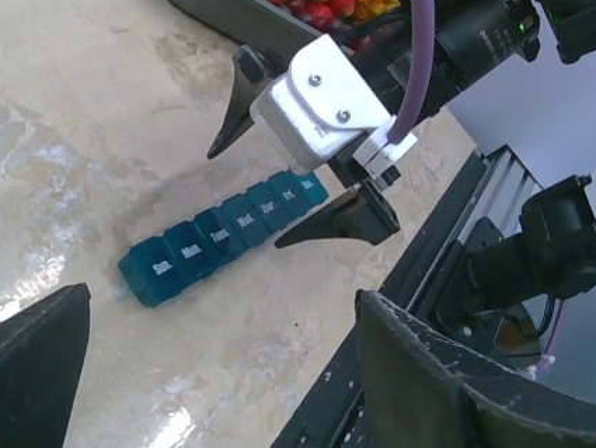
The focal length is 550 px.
A string stretched from the point at (164, 356) to the point at (84, 247) would measure 8.5 cm.
The z-distance from the camera to the point at (164, 356) is 33.9 cm.
In camera coordinates, the point at (7, 299) has a depth of 29.3 cm.
The point at (63, 318) sits 12.1 cm from the camera.
The distance from the point at (63, 318) to the point at (7, 299) is 20.4 cm.
The photo places the point at (84, 247) at a depth of 33.5 cm.
The point at (37, 311) appears at a camera distance of 11.6 cm.
The point at (90, 84) is at a depth of 39.4 cm.
